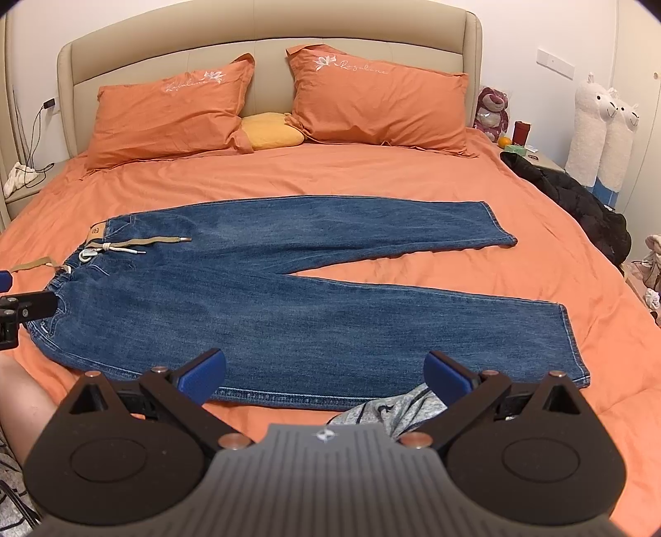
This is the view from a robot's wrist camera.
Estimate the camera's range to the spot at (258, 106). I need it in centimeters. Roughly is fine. approximately 103 cm
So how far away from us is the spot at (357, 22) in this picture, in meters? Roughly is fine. approximately 0.90 m
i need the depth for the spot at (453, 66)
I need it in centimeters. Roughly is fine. approximately 104 cm
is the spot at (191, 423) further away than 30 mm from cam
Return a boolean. true
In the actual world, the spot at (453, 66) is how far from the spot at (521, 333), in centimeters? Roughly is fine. approximately 123 cm
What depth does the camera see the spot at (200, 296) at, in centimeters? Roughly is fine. approximately 41 cm
